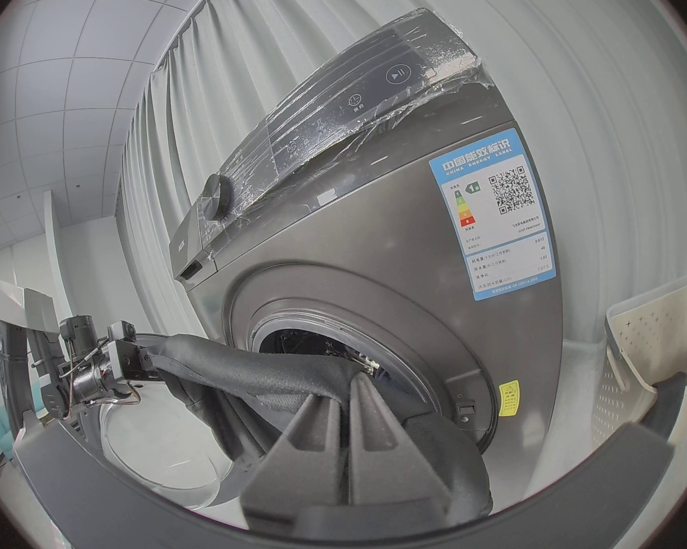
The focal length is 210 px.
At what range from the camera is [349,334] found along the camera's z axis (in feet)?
0.721

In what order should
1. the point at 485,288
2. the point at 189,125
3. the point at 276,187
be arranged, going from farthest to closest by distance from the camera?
the point at 189,125 → the point at 276,187 → the point at 485,288

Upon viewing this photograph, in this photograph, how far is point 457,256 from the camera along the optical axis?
0.142 metres

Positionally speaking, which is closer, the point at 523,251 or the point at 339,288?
the point at 523,251

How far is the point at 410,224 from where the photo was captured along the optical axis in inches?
5.86

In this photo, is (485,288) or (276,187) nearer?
(485,288)

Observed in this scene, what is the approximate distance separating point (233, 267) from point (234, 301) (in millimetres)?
78

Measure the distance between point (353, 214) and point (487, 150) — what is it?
0.111m

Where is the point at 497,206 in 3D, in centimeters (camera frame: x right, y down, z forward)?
(10.6, -4.5, 11.7)

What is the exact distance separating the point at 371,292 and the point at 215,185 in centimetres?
22.4

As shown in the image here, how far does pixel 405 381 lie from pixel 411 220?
169 millimetres

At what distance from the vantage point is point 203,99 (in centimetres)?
78.3

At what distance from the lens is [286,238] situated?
0.672 feet

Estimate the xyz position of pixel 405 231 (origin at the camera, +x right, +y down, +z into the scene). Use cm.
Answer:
(4.8, -3.3, 15.3)

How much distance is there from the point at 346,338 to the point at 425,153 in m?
0.191

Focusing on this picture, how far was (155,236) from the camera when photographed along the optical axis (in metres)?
1.114

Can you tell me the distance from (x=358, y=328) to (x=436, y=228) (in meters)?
0.130

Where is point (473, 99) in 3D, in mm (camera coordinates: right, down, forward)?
(89, -116, 97)

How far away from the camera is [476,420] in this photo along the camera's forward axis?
0.614ft

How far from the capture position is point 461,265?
0.143 m

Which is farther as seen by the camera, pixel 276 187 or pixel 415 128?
pixel 276 187

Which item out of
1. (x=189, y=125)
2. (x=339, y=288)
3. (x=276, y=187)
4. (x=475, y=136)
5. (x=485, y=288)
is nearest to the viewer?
(x=475, y=136)

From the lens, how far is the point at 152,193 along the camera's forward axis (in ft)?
3.415
